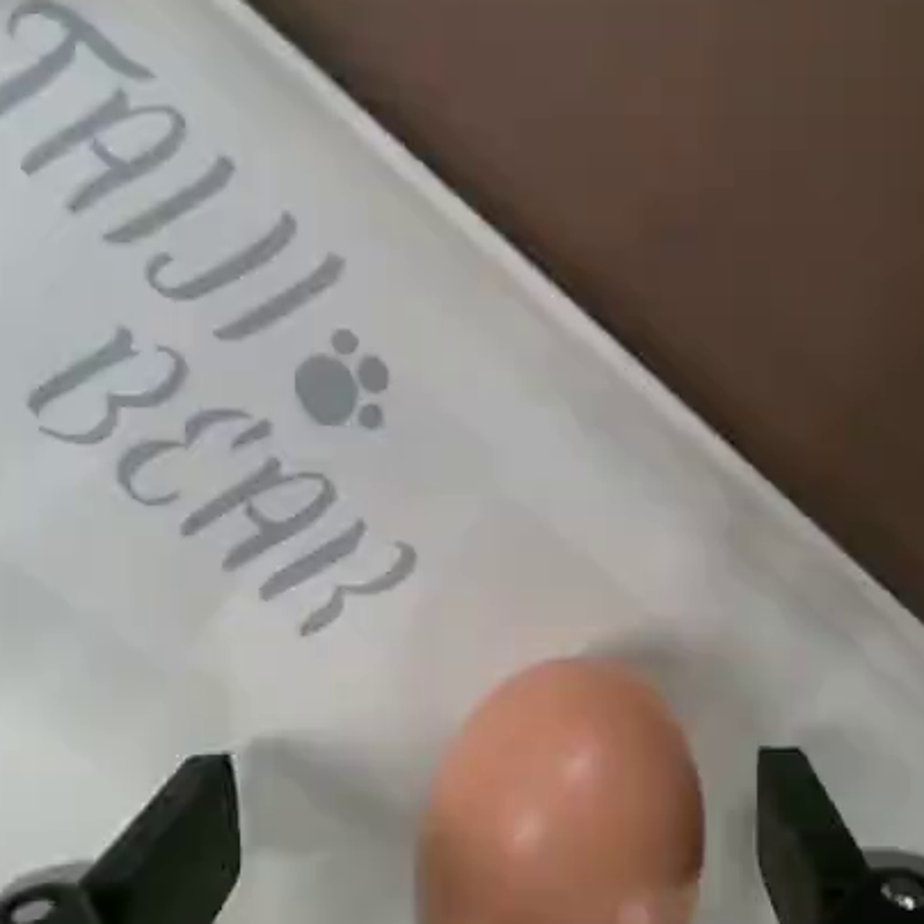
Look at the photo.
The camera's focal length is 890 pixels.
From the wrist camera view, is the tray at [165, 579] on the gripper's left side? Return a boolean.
true
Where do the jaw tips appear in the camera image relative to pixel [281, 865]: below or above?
above
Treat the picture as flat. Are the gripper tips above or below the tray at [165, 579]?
below
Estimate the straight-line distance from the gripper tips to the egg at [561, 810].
34 mm
